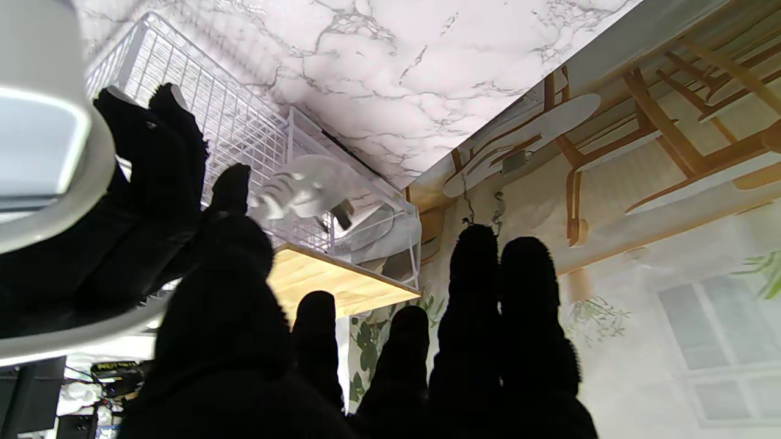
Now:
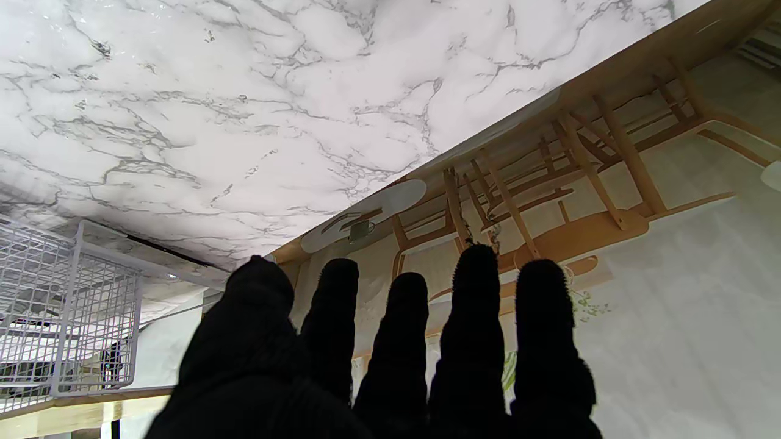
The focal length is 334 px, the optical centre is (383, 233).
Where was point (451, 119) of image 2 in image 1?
out of view
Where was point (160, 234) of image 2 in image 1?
[348, 128]
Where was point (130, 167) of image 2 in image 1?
[340, 25]
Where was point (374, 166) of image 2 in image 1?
[587, 2]
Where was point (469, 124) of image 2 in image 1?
out of view
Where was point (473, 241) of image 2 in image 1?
[688, 135]
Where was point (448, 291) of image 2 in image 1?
[654, 198]
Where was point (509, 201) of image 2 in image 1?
[744, 76]
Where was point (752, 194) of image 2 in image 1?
out of view
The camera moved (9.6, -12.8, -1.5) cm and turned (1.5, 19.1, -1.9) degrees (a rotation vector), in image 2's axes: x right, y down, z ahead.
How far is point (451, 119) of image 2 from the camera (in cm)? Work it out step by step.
Same point in image 1: out of view, so can't triangulate
Estimated depth ≈ 33.2 cm
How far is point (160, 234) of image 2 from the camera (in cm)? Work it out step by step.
Same point in image 1: (348, 128)
Lens distortion: small
With the camera's turn undone = (348, 128) rotated by (-1.5, -19.1, 1.9) degrees = (231, 125)
Parallax in y = 125 - 234 = -109 px
Pixels from centre = 125 - 233 = -108 px
Depth = (focal length · move down - pixels from centre · move ahead) / parallax = (334 · (-12.8) - (-108) · (-1.5)) / (-109) = (-4275.2 - 162) / (-109) = -4437.2 / (-109) = 40.7 cm
